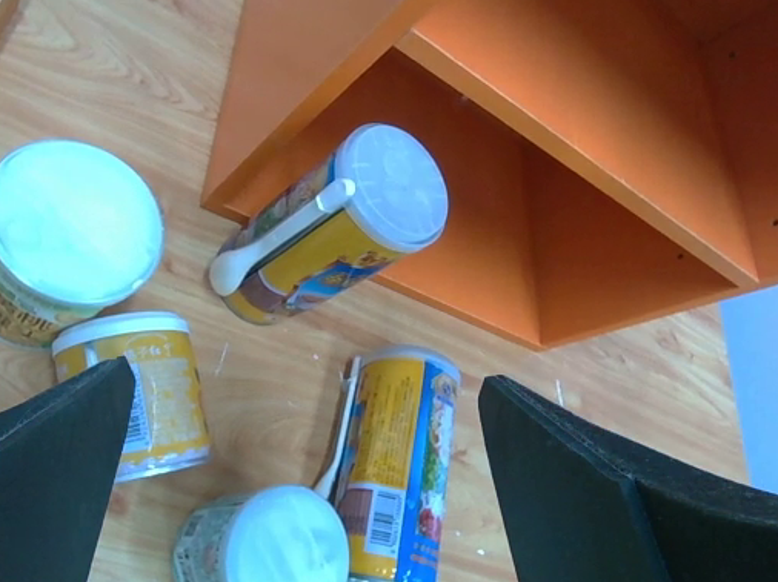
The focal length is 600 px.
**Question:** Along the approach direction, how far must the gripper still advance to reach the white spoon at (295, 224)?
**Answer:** 6 in

